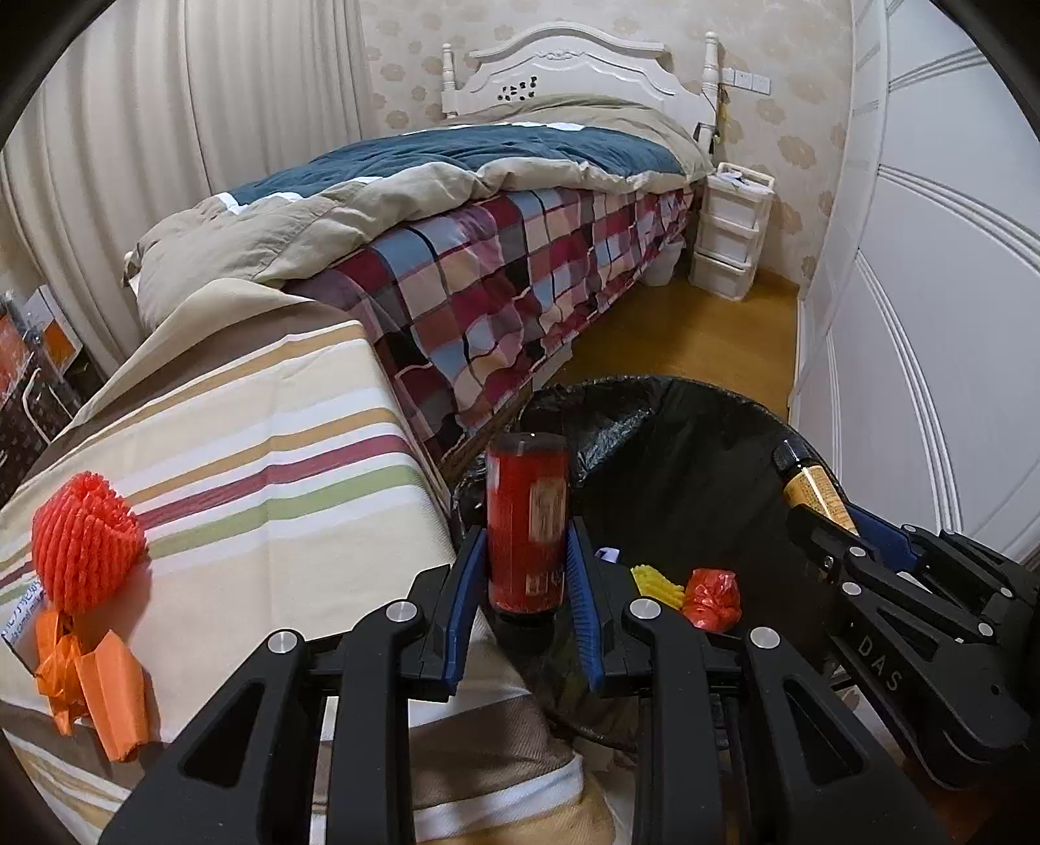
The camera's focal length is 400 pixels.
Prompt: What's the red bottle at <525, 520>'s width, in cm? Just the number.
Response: 2.3

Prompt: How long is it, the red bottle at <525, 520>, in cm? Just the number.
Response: 5.2

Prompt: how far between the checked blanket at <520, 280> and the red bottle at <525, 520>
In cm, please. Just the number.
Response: 59.4

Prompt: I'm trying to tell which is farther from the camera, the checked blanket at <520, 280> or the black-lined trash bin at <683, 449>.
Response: checked blanket

